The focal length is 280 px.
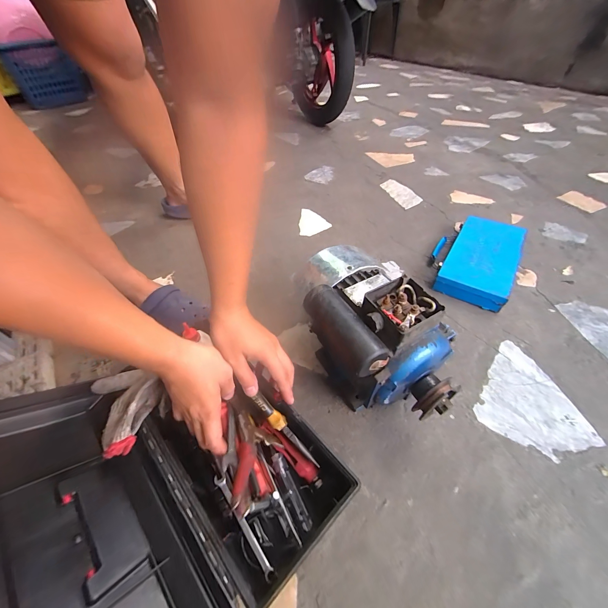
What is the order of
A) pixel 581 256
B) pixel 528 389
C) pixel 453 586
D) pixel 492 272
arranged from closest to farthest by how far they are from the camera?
pixel 453 586 → pixel 528 389 → pixel 492 272 → pixel 581 256

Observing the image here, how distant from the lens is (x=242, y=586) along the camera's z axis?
290mm

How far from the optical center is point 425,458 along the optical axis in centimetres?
44.1

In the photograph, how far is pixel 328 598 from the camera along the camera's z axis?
345 millimetres

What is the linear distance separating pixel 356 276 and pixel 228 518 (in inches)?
15.65

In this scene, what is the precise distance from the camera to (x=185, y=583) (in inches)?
11.92

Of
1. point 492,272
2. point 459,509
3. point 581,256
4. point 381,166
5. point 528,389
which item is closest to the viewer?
point 459,509

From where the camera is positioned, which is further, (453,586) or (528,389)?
(528,389)

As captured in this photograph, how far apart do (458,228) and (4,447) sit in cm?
103.8

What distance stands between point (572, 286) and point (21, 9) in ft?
9.567

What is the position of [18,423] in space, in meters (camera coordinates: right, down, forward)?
(-0.379, 0.159, 0.369)

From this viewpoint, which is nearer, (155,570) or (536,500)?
(155,570)

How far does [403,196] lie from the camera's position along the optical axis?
0.990 meters

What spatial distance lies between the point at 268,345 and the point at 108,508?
0.270 metres

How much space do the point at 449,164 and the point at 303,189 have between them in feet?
2.129

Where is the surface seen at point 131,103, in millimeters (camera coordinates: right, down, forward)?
(-352, -411, 568)

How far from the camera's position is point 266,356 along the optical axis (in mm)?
380

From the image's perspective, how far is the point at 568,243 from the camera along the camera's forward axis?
2.535 ft

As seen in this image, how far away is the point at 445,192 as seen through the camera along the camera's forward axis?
100.8cm

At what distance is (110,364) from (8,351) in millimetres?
170

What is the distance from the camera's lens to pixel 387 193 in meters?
1.003

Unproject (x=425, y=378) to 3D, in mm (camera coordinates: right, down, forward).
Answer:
(181, 111, 413)

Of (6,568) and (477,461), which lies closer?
(6,568)
